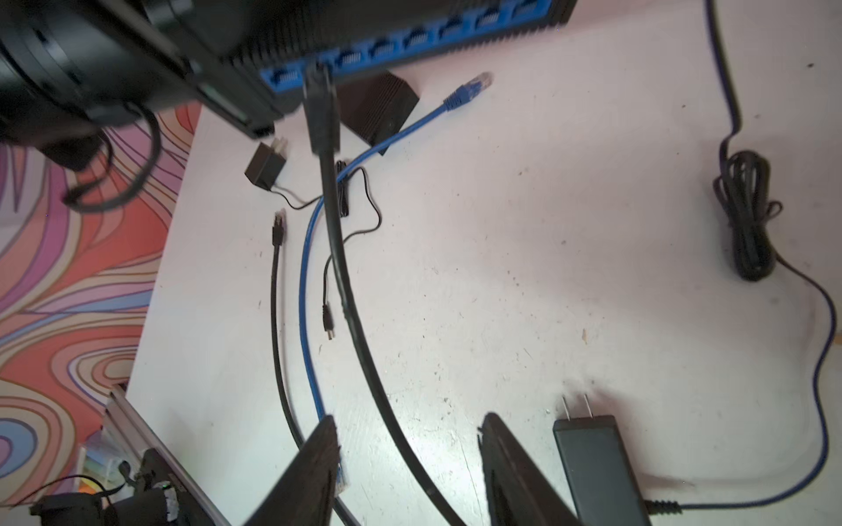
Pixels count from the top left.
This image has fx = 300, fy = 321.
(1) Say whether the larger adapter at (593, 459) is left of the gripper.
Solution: No.
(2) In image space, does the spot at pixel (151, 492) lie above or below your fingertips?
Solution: In the image, the spot at pixel (151, 492) is below the fingertips.
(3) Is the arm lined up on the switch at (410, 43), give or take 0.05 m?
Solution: No.
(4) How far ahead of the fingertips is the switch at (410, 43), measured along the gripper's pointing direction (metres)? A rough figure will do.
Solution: Around 0.08 m forward.
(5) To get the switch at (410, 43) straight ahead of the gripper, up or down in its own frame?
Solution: The gripper should go up.
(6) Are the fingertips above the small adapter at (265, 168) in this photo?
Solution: No.
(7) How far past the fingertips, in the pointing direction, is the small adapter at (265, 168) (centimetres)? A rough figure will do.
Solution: 34 cm along the approach axis.
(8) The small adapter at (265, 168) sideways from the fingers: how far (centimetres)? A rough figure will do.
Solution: Around 18 cm to the left.
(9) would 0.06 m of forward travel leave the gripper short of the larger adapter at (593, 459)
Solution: No.
